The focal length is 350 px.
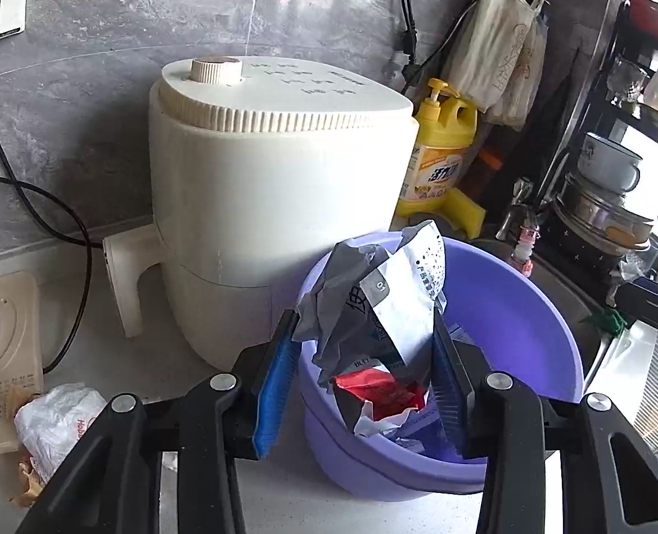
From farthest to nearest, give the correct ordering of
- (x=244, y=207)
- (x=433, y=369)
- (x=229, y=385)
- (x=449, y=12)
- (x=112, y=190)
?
(x=449, y=12)
(x=112, y=190)
(x=244, y=207)
(x=433, y=369)
(x=229, y=385)

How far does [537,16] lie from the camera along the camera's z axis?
1.381ft

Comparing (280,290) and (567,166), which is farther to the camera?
(567,166)

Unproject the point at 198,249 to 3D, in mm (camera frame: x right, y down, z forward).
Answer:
(-88, -10, 221)

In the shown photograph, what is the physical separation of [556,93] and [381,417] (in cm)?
70.5

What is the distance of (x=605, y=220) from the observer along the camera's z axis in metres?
0.457

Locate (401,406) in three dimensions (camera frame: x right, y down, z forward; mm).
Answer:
(23, 47, 107)

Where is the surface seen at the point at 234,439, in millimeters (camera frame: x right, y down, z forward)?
(-21, 39, 69)

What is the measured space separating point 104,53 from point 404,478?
1.370 ft

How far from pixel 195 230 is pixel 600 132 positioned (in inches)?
32.29

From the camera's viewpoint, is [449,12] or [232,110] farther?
[449,12]

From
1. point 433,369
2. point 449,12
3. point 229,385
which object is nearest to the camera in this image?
point 229,385

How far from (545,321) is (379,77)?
1.340 ft

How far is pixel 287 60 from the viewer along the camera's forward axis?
1.017 ft

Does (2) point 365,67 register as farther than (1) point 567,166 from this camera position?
No

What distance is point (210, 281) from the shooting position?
0.233 metres

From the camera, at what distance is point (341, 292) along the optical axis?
0.113m

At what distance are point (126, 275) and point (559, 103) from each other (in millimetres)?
751

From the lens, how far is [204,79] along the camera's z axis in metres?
0.197

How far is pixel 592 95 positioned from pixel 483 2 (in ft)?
0.883

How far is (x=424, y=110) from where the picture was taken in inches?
18.70

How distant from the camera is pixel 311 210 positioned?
217 millimetres

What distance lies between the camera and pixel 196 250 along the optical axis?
0.222 metres
